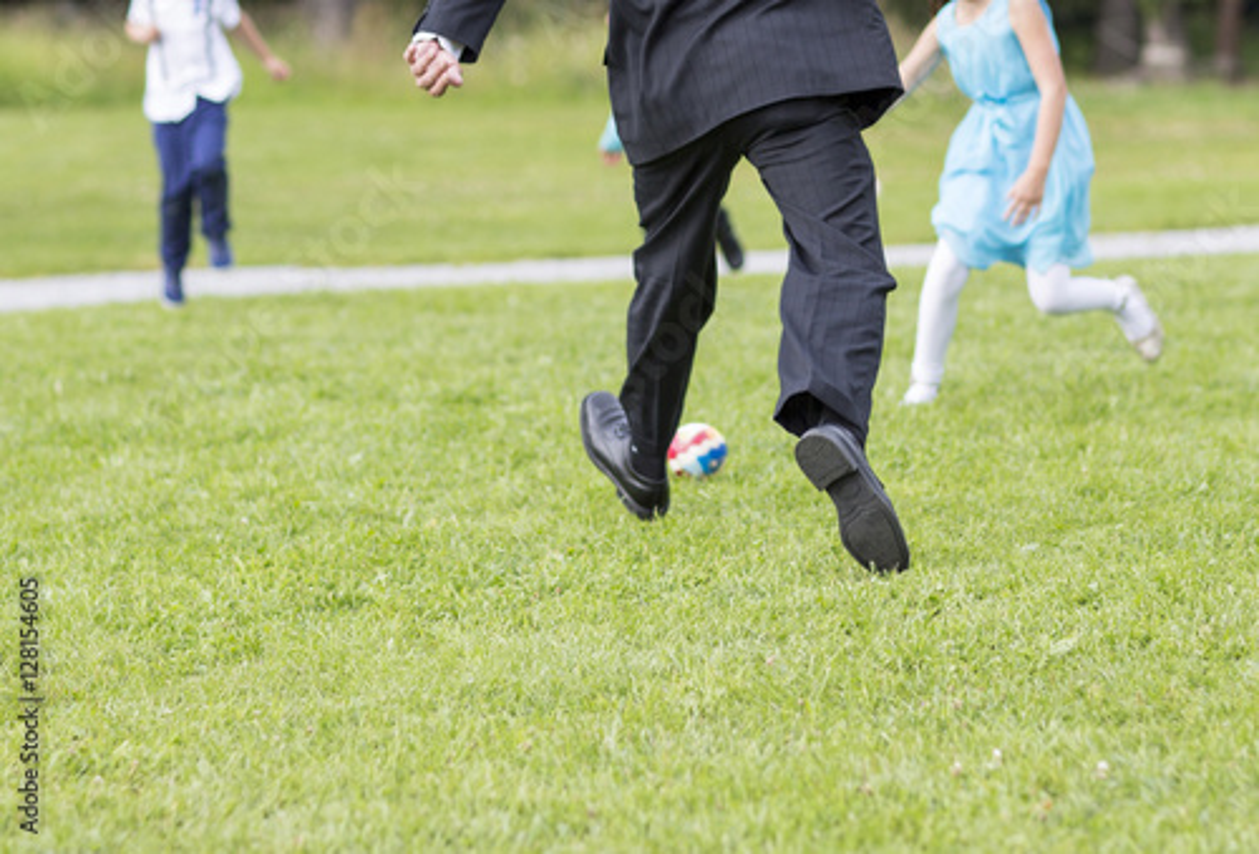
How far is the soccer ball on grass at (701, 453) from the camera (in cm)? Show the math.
Opposite edges: (667, 451), (727, 451)
True size: about 18.5 cm
Size in pixels = 727 - 667 = 60 px
Focal length: about 2910 px
Depth = focal length * true size / size in pixels = 2910 * 18.5 / 60 = 897.2 cm
